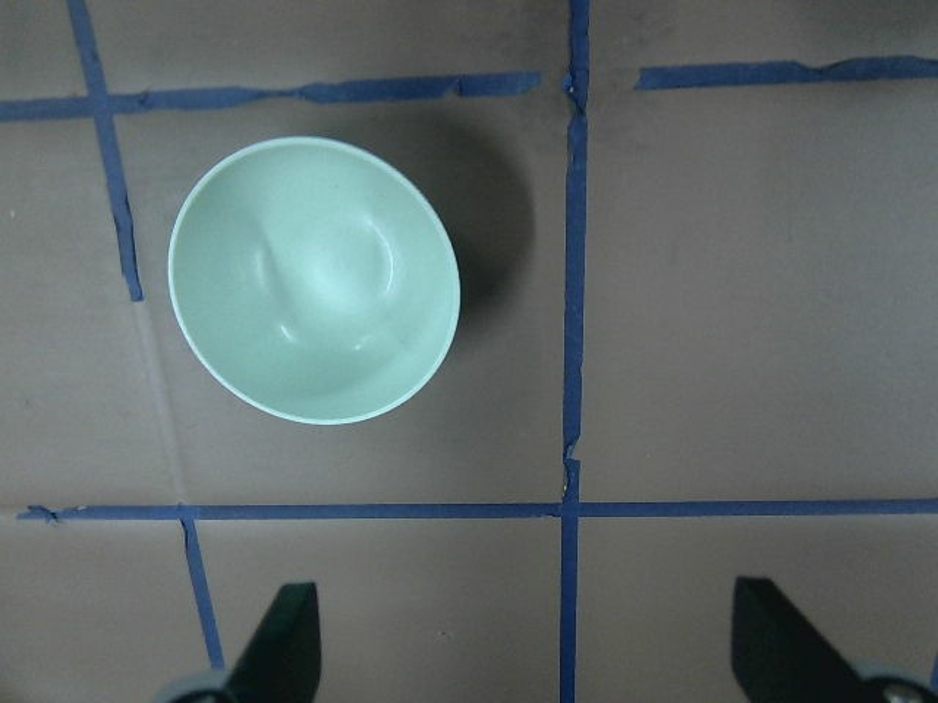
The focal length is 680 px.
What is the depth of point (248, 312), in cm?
35.2
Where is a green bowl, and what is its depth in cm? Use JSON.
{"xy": [314, 277], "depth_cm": 36.0}
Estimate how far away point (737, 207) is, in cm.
33.9
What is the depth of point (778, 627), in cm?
12.4
